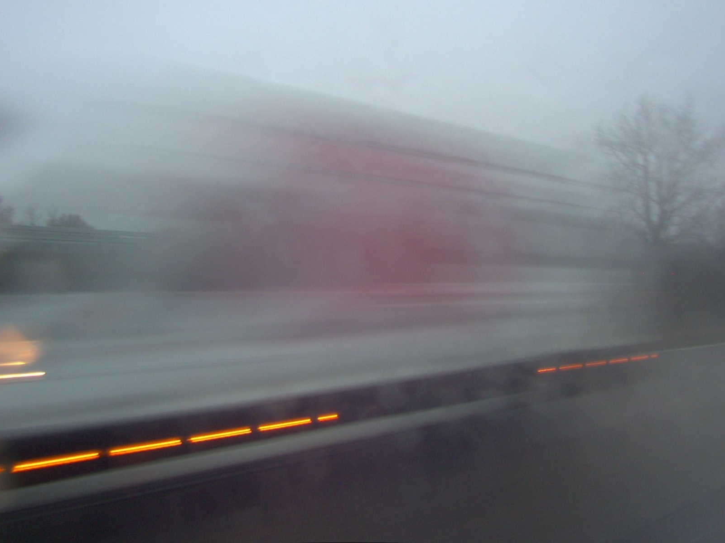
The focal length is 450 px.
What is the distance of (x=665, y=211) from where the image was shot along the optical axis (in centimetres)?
511

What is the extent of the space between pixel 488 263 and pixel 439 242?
51 cm

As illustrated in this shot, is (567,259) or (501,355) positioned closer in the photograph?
(501,355)

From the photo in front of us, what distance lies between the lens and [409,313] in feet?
10.4

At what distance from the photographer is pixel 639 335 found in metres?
4.82

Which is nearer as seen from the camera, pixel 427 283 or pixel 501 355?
pixel 427 283

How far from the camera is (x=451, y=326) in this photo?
338cm

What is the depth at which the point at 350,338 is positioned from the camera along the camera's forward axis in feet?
9.59

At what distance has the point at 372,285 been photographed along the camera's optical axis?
3454 millimetres

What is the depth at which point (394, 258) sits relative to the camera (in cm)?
328

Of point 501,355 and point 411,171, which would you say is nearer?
point 411,171

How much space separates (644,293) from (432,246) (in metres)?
2.90

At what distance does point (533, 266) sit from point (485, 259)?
0.54 metres

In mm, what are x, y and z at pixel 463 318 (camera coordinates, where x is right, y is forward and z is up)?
(783, 3448, -352)

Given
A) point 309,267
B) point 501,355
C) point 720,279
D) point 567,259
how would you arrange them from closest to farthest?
1. point 309,267
2. point 501,355
3. point 567,259
4. point 720,279

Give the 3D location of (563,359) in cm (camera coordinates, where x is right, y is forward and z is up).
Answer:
(184, 409, -77)

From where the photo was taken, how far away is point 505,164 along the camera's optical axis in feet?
12.5

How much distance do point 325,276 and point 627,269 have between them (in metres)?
3.51

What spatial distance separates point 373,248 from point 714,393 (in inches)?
204

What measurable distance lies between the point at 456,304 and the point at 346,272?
3.69 feet

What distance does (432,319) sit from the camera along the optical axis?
129 inches

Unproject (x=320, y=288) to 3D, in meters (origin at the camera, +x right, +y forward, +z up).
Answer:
(-0.24, 2.58, -0.09)

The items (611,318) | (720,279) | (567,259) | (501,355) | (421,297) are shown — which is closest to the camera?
(421,297)
